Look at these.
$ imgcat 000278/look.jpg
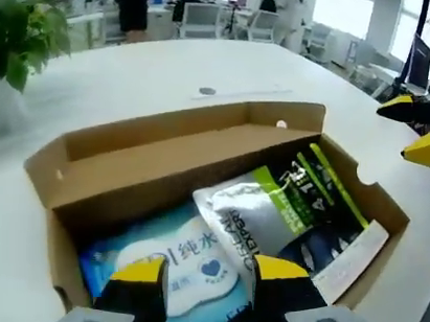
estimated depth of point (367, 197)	20.0 centimetres
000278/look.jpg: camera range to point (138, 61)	62.4 centimetres
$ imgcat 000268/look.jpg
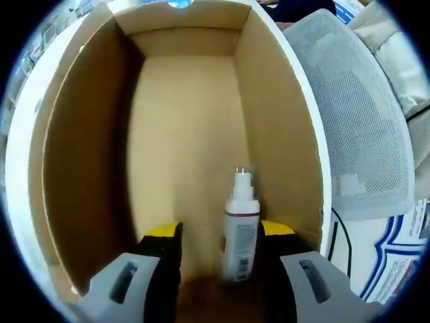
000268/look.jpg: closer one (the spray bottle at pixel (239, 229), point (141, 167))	the spray bottle at pixel (239, 229)
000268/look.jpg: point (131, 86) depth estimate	12.8 centimetres
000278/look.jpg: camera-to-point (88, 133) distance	25.9 centimetres
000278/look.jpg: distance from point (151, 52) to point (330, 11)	530.1 centimetres
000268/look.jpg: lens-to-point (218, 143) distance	14.0 centimetres
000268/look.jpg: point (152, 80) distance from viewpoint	13.5 centimetres
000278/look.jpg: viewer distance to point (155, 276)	8.5 centimetres
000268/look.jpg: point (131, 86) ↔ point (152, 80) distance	2.8 centimetres
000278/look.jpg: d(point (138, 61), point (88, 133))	46.4 centimetres
